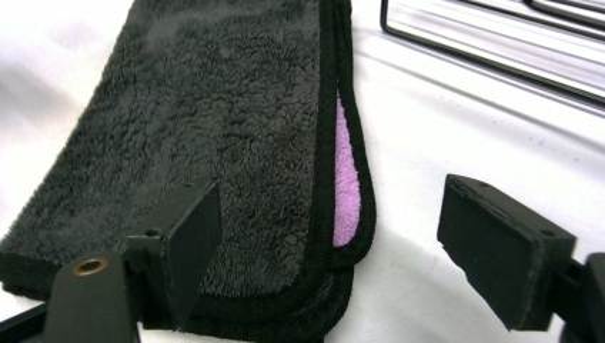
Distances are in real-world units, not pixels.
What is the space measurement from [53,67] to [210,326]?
22.9 cm

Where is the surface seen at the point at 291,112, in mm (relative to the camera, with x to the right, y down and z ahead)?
(-5, -29, 151)

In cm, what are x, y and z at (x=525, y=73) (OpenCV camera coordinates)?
(12.3, -5.4, 16.9)

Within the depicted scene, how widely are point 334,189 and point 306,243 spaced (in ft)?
0.089

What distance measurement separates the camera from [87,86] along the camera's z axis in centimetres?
21.1

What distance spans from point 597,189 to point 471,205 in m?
0.099

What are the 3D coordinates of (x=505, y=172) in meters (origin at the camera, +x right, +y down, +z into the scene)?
(0.094, 0.000, 0.142)

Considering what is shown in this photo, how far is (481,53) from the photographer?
7.18 inches

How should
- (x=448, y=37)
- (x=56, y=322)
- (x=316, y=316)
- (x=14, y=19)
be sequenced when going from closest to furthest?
(x=56, y=322) → (x=316, y=316) → (x=448, y=37) → (x=14, y=19)

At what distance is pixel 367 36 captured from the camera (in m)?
0.202

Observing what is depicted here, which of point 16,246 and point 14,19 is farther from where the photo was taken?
point 14,19

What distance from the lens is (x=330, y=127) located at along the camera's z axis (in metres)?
0.146

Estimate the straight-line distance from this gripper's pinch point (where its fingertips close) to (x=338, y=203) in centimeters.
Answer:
2.3

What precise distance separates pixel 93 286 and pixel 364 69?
0.173 meters

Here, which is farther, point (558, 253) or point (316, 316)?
point (316, 316)

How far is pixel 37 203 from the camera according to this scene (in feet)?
0.469

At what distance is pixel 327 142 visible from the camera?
14.1cm

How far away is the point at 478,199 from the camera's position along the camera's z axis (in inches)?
3.11

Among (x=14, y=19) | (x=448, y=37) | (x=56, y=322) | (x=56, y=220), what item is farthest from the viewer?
(x=14, y=19)

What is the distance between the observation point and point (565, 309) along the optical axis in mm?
61

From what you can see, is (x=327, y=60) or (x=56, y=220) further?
(x=327, y=60)

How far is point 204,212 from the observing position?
81mm

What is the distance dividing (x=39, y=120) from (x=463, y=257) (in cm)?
24.9

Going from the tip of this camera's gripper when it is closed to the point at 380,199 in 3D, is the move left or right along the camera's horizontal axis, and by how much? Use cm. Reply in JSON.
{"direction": "right", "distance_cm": 2.7}

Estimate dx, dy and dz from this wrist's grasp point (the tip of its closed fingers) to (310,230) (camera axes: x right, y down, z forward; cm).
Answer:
(-0.6, 1.7, 0.9)

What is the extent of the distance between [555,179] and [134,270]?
16.6cm

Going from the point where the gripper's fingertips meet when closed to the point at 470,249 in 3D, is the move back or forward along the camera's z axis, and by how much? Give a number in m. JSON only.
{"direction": "back", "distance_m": 0.030}
